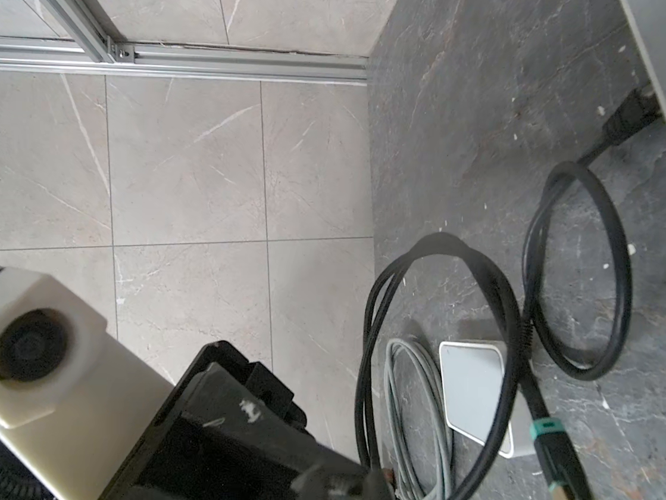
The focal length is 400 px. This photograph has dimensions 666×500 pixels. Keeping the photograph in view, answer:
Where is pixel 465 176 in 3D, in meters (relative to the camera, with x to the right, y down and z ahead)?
(0.116, -0.059, 0.345)

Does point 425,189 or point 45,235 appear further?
point 45,235

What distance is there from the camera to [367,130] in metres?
0.75

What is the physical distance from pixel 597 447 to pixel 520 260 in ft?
0.38

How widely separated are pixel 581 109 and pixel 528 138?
46mm

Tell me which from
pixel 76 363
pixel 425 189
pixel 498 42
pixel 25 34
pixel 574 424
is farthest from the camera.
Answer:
pixel 25 34

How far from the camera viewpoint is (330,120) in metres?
0.74

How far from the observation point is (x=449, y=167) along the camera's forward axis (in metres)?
0.38

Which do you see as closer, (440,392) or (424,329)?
(440,392)

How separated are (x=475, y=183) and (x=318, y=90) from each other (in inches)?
19.35

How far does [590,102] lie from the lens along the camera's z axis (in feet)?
0.68

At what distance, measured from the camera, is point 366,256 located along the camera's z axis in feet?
2.45

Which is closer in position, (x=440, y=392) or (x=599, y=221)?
(x=599, y=221)

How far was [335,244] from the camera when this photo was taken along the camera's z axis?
739 mm

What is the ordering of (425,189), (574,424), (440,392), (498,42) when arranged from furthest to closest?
(425,189) → (440,392) → (498,42) → (574,424)

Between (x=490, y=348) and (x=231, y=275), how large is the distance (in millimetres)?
522

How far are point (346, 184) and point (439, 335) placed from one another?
1.298ft

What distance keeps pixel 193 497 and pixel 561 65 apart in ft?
0.89

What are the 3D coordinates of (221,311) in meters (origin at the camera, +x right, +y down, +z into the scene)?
(-0.193, 0.101, 0.705)

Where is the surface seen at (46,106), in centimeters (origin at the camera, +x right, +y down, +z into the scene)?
(-46.2, -21.6, 67.5)

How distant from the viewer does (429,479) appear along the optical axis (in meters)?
0.45

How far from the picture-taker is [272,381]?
199 mm

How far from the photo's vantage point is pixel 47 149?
2.206 feet
